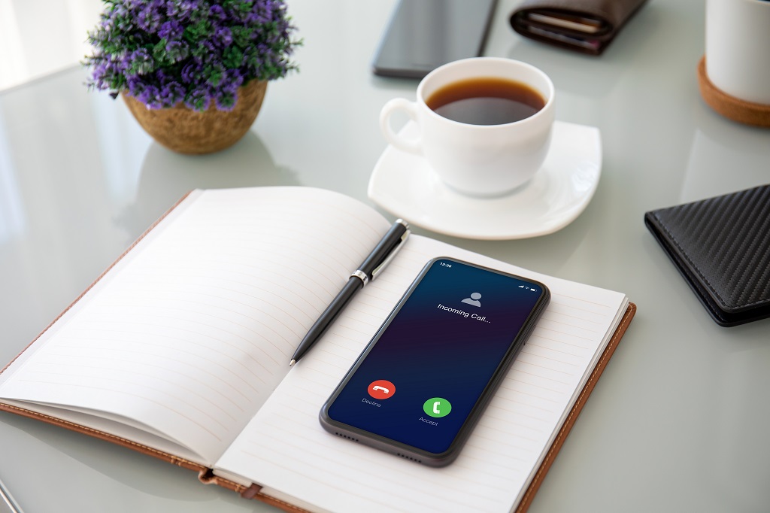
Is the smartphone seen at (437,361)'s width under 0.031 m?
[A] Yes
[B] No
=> B
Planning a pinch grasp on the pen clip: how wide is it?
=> 0.004 m
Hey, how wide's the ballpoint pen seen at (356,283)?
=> 0.009 m
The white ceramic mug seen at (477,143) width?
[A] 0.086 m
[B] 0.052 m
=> A
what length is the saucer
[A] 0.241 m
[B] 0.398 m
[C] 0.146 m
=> C
